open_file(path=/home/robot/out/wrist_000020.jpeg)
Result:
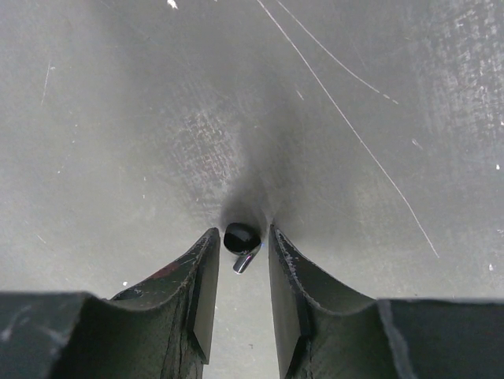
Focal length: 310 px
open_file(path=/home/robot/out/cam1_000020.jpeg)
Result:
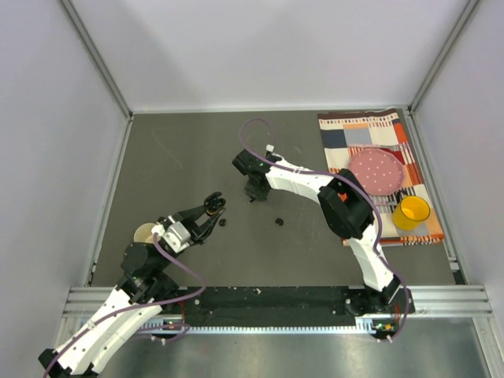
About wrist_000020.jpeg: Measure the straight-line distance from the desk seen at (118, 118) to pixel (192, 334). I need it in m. About 0.106 meters
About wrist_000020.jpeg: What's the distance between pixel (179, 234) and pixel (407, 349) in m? About 0.145 meters
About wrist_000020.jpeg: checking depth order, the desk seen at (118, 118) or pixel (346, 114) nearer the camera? Pixel (346, 114)
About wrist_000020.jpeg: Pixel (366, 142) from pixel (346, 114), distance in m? About 0.014 meters
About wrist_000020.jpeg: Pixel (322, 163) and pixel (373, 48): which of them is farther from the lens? Pixel (322, 163)
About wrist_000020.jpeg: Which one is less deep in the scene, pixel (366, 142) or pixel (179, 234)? Pixel (366, 142)
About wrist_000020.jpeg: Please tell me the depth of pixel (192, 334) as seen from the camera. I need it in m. About 0.077 meters
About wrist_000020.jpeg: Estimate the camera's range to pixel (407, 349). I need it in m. About 0.031 meters
